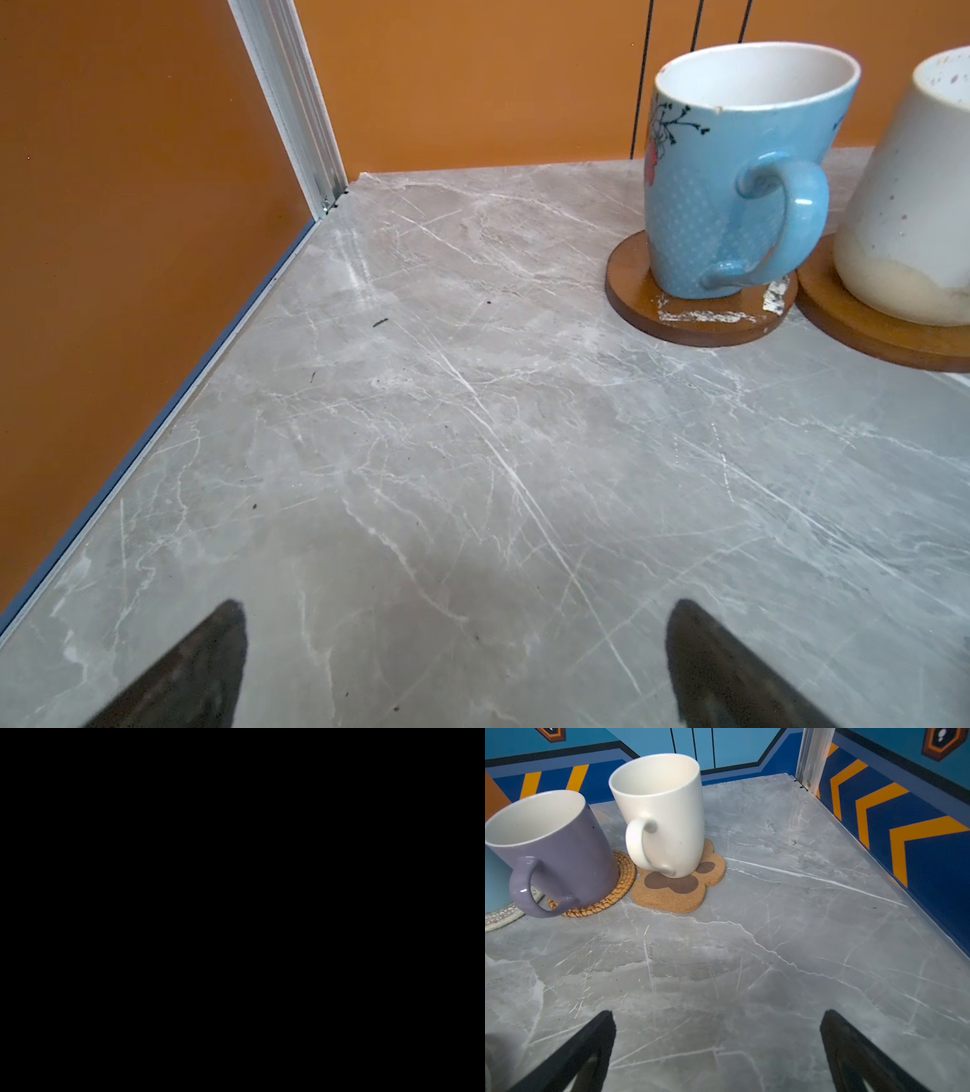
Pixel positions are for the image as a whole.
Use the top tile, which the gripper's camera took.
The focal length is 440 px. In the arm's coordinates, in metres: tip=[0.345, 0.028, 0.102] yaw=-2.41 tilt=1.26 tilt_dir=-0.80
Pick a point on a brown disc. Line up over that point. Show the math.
Brown disc: at (697, 313)
Where the gripper would land: (486, 717)
Offset right in the picture ≈ 0.135 m
Offset up in the picture ≈ 0.172 m
Picture right, in the arm's axes = (cos(yaw), sin(yaw)) = (cos(-2.41), sin(-2.41)) = (-0.744, -0.668)
Picture up, in the arm's axes = (-sin(yaw), cos(yaw)) = (0.668, -0.744)
Move = offset right · picture right + offset up · picture up = 0.135 · (-0.744, -0.668) + 0.172 · (0.668, -0.744) = (0.014, -0.218) m
Goal = tip + move = (0.345, 0.028) + (0.014, -0.218) = (0.359, -0.190) m
Length of the move = √(0.014² + (-0.218)²) = 0.218 m
Lined up before the move (within 0.02 m)? 0.218 ≥ 0.02, so no
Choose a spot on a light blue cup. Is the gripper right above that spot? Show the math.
Light blue cup: at (726, 180)
Where the gripper would land: (486, 717)
Offset right in the picture ≈ 0.126 m
Offset up in the picture ≈ 0.166 m
Picture right, in the arm's axes = (cos(yaw), sin(yaw)) = (cos(-2.41), sin(-2.41)) = (-0.744, -0.668)
Picture up, in the arm's axes = (-sin(yaw), cos(yaw)) = (0.668, -0.744)
Move = offset right · picture right + offset up · picture up = 0.126 · (-0.744, -0.668) + 0.166 · (0.668, -0.744) = (0.017, -0.208) m
Goal = tip + move = (0.345, 0.028) + (0.017, -0.208) = (0.362, -0.180) m
Length of the move = √(0.017² + (-0.208)²) = 0.209 m
Lined up (within 0.02 m)? 0.209 ≥ 0.02, so no
